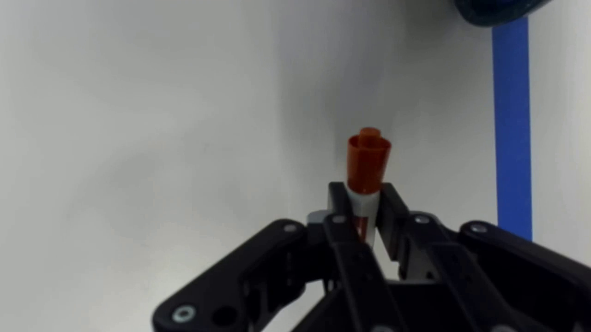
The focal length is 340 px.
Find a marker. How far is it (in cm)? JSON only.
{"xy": [368, 150], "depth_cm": 14.6}
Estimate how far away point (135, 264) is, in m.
0.20
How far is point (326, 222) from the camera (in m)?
0.13
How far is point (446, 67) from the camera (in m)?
0.21
